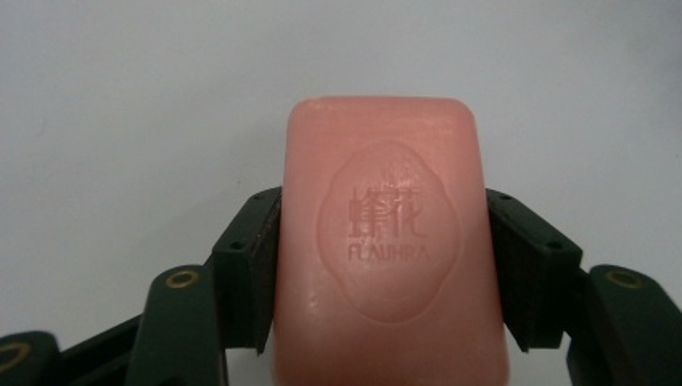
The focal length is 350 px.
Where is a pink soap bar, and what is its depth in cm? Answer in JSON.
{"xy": [390, 316], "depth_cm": 6.7}
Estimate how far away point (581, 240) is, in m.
0.13
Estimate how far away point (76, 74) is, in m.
0.14
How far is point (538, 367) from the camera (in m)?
0.11
